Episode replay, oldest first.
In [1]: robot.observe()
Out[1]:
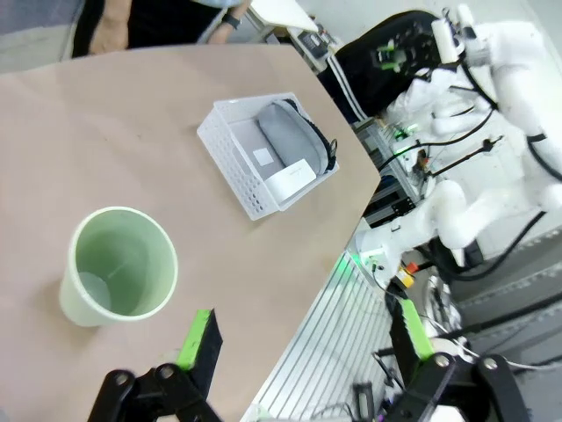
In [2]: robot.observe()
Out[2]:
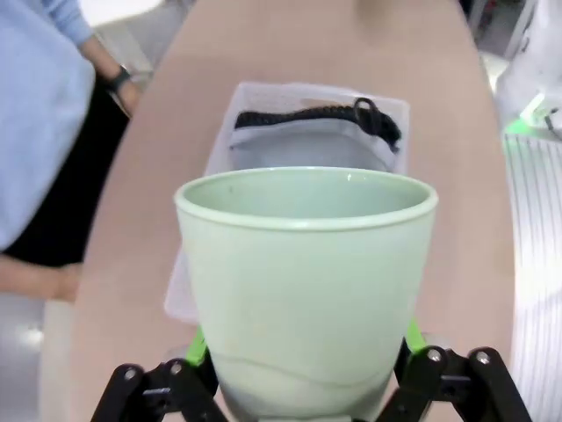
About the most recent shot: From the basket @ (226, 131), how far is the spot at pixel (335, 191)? 10.2 inches
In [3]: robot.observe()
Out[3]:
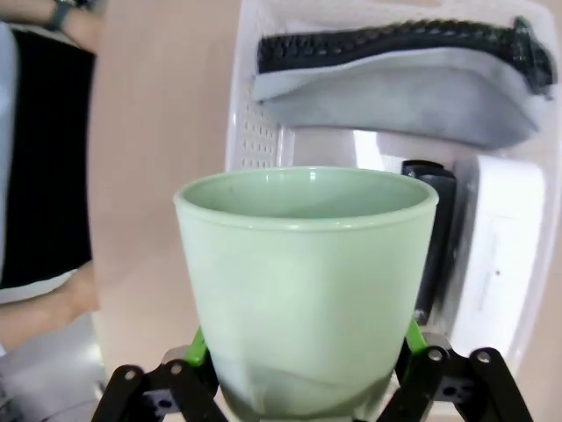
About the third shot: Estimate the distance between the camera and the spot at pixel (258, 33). 7.3 inches
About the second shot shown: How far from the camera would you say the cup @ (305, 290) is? 3.0 inches
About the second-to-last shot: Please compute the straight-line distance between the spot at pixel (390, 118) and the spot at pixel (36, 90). 18.0 inches
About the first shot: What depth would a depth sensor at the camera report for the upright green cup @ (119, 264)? 11.9 inches
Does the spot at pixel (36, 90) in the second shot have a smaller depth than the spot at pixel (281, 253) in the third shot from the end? Yes
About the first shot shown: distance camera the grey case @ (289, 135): 26.1 inches
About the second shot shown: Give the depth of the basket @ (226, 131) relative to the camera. 14.4 inches
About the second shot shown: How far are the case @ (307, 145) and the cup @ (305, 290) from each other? 11.2 inches
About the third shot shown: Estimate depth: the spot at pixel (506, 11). 7.5 inches
